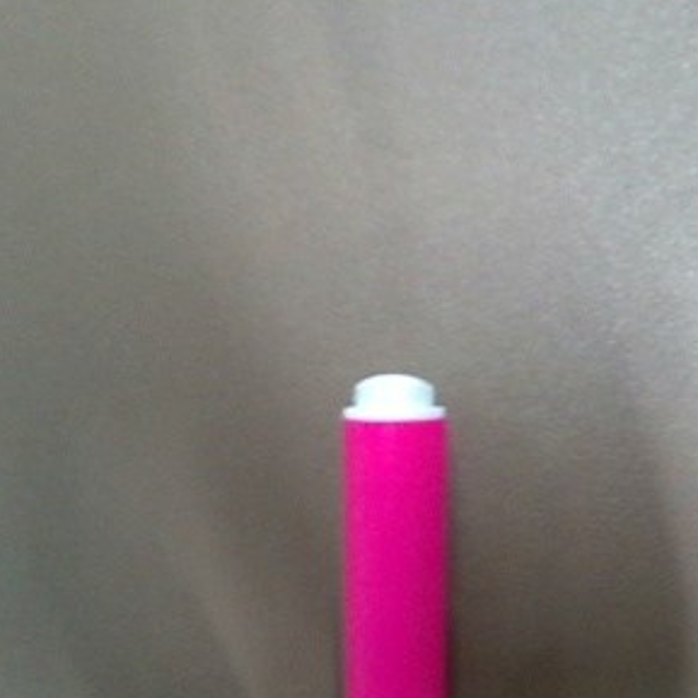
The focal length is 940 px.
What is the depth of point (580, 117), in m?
0.133
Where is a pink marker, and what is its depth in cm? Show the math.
Location: (392, 426)
Opposite edges: (346, 695), (445, 695)
Size in the image = 445 - 346 = 99 px
Real size ≈ 1.4 cm
Distance from the camera = focal length * real size / size in the image = 940 * 1.4 / 99 = 13.3 cm
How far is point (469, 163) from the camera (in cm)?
13.6
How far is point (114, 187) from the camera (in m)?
0.145
